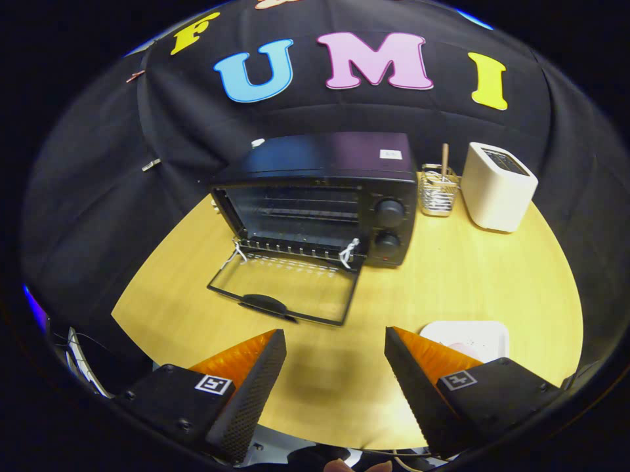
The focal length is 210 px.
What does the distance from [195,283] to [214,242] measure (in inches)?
5.83

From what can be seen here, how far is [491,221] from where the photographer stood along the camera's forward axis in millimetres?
354

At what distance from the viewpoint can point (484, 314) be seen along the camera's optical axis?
23.7 cm

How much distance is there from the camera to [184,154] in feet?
2.605

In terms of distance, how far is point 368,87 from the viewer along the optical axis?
0.527 m

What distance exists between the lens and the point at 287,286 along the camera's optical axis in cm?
38.6

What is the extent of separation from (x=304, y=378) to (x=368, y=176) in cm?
32.5

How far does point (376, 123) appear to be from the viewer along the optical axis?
624mm

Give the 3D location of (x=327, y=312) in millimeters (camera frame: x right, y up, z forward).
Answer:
(17, -140, 323)

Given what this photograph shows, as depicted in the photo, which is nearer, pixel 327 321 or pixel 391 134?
pixel 327 321

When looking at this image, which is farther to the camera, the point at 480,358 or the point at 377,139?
the point at 377,139

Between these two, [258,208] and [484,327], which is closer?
[484,327]

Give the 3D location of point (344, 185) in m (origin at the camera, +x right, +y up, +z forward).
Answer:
(0.036, 0.072, 0.259)

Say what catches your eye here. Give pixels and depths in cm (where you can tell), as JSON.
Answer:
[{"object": "round wooden table", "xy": [468, 275], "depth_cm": 30.5}, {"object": "black toaster oven", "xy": [321, 196]}, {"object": "white tray", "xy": [475, 335], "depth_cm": 21.4}, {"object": "wire basket", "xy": [438, 191]}, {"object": "white toaster", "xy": [497, 187], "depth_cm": 29.5}]

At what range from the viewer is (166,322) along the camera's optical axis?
0.370 meters

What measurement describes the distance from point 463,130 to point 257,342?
860 millimetres

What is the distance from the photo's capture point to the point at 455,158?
0.622m

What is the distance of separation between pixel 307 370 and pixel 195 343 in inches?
9.12
